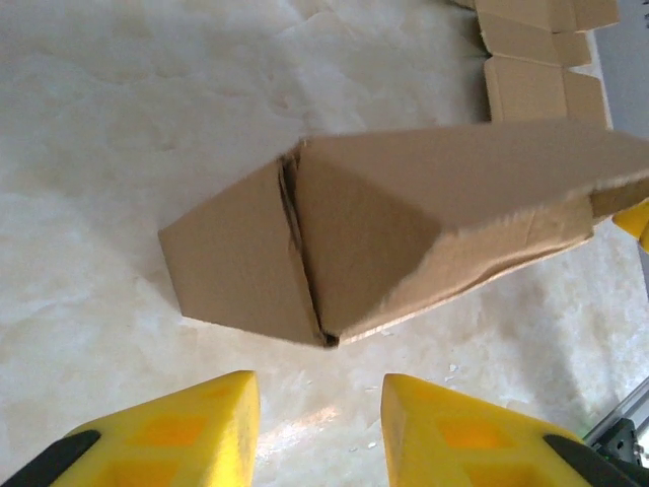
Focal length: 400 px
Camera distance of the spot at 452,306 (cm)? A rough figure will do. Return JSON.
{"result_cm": 35}

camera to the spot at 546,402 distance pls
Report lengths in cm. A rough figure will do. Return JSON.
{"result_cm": 41}

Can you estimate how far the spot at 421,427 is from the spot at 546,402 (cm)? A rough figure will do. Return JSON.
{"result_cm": 43}

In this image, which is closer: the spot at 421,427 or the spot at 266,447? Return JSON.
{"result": "spot at 421,427"}

